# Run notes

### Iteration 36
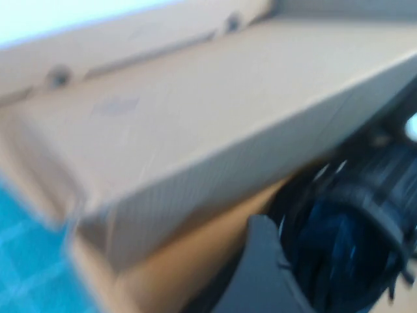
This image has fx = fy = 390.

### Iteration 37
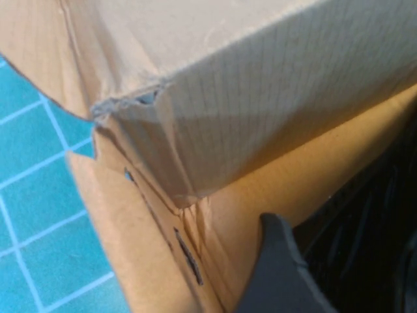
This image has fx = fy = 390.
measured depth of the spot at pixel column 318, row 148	22 cm
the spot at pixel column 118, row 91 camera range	10 cm
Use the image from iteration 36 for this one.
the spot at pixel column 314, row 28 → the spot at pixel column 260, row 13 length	7 cm
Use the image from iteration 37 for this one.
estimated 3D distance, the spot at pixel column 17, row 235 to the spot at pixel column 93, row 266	5 cm
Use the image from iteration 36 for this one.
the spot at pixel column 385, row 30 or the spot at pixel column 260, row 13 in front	the spot at pixel column 385, row 30
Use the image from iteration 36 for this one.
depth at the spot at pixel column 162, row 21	33 cm
